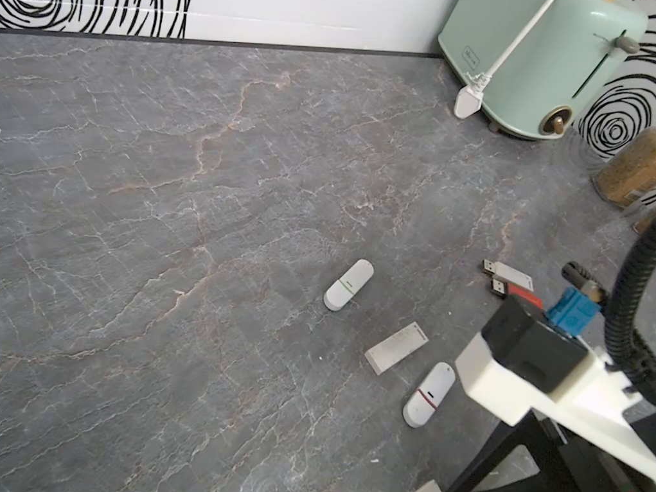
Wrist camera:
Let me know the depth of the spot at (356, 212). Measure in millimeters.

Somewhere near 409 millimeters.

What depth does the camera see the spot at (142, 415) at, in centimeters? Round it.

Around 23 centimeters.

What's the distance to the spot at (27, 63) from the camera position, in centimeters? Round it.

Roughly 35 centimeters.

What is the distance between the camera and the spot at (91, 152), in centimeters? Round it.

32 centimeters.

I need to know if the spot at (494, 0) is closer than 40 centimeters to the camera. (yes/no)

no

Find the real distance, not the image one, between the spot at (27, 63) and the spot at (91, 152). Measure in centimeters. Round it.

Looks like 10 centimeters.

